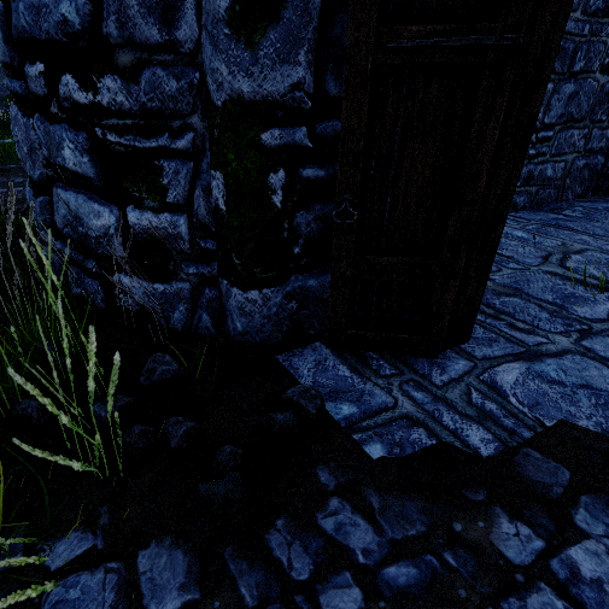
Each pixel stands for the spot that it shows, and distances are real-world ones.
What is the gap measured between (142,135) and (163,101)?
265 mm

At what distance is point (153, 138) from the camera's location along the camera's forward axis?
264cm

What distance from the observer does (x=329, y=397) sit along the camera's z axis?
2438 millimetres

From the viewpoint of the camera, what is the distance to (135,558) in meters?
1.48

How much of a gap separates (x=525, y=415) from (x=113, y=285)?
10.1 ft

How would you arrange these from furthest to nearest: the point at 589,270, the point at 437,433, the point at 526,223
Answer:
the point at 526,223 > the point at 589,270 > the point at 437,433

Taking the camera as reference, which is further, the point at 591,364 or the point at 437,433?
the point at 591,364

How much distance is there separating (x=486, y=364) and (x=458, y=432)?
0.79 metres

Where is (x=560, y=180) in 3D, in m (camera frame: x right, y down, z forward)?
(4.25, -2.04, 6.97)

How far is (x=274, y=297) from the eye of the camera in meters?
2.61

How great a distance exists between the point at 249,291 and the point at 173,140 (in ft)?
3.75

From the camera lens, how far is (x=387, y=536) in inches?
64.4

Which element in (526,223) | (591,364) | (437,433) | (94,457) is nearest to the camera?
(94,457)

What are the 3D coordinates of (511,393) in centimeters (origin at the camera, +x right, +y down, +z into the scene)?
(133, 59, 254)

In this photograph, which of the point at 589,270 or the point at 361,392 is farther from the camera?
the point at 589,270

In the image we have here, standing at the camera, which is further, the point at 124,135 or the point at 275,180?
the point at 124,135

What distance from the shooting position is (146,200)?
2.76 m

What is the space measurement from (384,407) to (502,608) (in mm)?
1123

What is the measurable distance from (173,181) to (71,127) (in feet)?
2.86

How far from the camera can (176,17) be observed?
2.43m

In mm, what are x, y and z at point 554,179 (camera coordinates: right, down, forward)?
(4080, -2024, 6852)

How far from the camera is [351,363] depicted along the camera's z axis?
9.10 ft

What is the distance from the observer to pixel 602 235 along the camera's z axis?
5.60 meters
